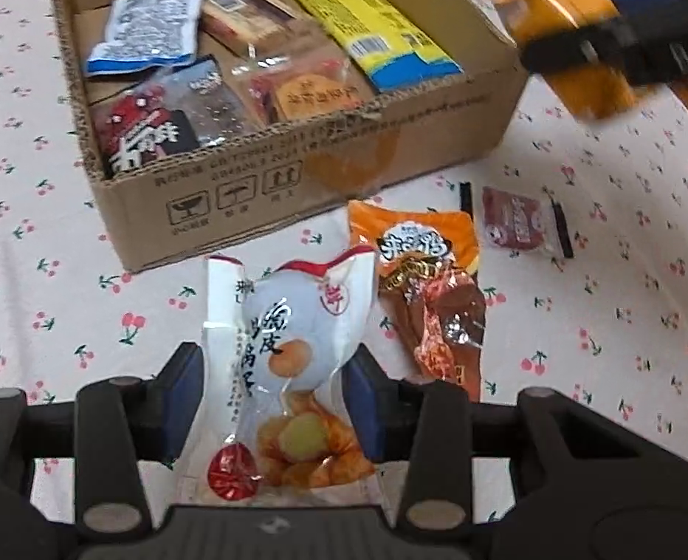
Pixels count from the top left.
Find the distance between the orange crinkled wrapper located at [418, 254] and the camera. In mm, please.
Around 294 mm.

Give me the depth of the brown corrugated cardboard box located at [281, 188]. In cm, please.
Maybe 27.0 cm.

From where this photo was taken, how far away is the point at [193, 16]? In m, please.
The point at [193, 16] sits about 0.336 m away.

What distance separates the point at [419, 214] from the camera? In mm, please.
I'd estimate 321 mm.

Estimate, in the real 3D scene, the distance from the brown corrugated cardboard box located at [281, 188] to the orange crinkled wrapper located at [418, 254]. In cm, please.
8.2 cm

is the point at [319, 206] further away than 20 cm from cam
Yes

